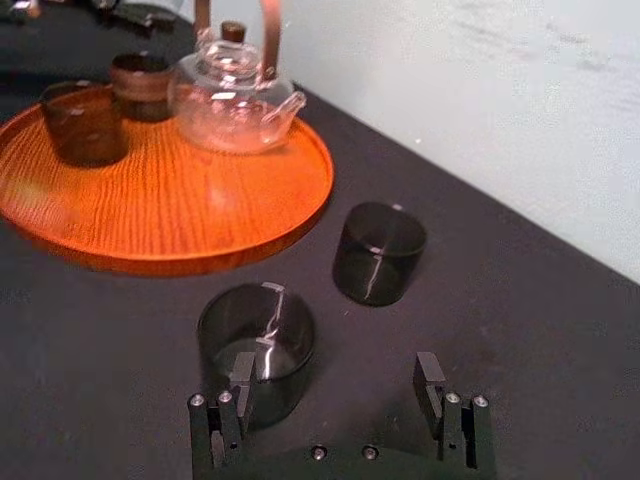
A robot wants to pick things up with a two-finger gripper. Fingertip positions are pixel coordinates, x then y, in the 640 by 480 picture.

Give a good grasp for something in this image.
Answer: [[328, 235], [427, 271]]

